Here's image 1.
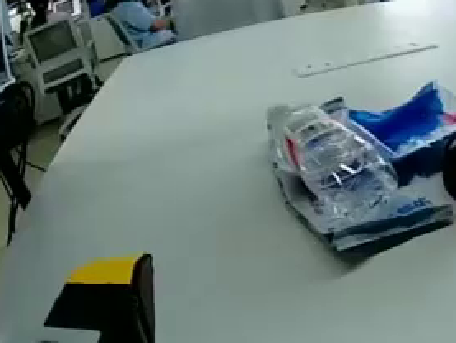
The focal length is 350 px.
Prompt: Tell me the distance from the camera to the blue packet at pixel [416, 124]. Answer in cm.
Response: approximately 31.1 cm

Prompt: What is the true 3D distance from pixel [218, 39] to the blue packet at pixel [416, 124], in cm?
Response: approximately 82.2 cm

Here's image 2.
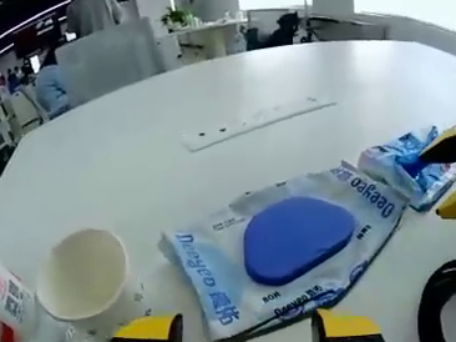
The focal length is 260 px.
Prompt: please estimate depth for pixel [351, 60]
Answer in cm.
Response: approximately 75.6 cm

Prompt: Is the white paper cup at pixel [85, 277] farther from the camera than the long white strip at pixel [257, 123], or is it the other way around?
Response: the long white strip

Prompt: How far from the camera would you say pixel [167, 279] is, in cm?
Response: approximately 21.5 cm

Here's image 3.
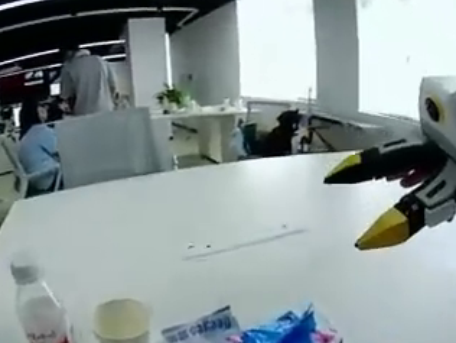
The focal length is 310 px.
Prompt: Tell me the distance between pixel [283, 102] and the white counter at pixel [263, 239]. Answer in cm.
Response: approximately 273.7 cm

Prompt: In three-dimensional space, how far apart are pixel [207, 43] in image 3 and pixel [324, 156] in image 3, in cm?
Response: approximately 458.5 cm

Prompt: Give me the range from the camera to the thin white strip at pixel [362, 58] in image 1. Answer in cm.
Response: approximately 58.5 cm

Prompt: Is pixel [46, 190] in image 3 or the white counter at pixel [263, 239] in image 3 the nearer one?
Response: the white counter at pixel [263, 239] in image 3

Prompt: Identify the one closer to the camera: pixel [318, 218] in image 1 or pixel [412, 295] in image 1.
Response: pixel [412, 295] in image 1

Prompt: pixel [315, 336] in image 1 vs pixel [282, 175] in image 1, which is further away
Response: pixel [282, 175] in image 1

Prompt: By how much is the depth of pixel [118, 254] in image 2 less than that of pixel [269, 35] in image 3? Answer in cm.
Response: 370.4 cm

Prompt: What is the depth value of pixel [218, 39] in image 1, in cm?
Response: approximately 101.5 cm

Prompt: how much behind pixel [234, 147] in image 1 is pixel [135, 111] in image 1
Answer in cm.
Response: approximately 20.1 cm

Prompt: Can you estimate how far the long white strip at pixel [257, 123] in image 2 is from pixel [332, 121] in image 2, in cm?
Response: approximately 12.6 cm

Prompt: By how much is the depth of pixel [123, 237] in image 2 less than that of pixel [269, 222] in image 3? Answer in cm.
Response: 45.9 cm

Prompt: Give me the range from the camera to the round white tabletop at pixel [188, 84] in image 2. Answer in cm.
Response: approximately 69.1 cm

